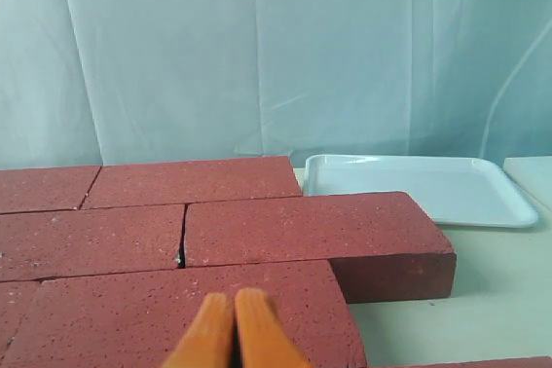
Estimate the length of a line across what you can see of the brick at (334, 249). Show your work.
True span ≈ 23.2 cm
Endpoints: (186, 257), (449, 243)
Span in the image = √((449 - 186)² + (257 - 243)²) = 263 px
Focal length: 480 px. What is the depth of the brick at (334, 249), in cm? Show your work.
Distance from the camera = focal length × true span / span in the image = 480 × 23.2 / 263 = 42.3 cm
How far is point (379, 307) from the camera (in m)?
0.429
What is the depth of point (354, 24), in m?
0.648
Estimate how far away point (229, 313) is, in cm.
10.2
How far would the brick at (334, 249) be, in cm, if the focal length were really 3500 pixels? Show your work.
Distance from the camera = focal length × true span / span in the image = 3500 × 23.2 / 263 = 308.7 cm
